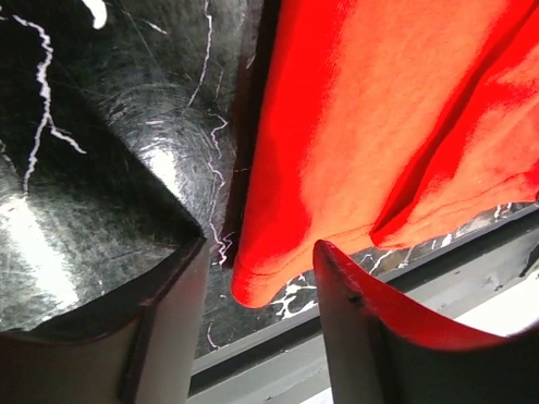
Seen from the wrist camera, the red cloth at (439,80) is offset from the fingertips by 2.3 inches to the right.
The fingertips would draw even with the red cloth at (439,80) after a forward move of 1.4 inches.
